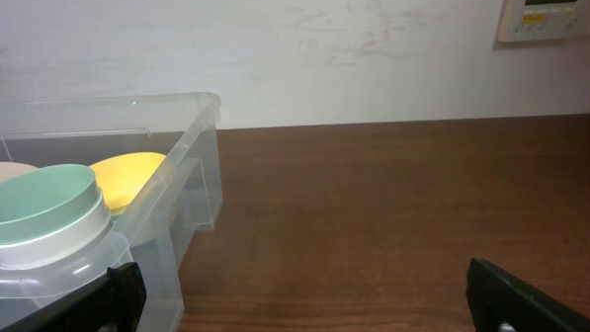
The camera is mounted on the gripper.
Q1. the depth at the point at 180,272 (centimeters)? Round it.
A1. Around 32 centimeters

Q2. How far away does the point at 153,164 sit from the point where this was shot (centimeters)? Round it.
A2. Around 38 centimeters

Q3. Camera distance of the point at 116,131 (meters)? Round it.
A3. Around 0.40 meters

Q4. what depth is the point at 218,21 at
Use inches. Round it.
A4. Around 21 inches

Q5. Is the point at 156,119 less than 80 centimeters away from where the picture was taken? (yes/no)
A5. Yes

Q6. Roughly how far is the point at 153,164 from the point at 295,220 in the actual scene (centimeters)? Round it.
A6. Around 18 centimeters

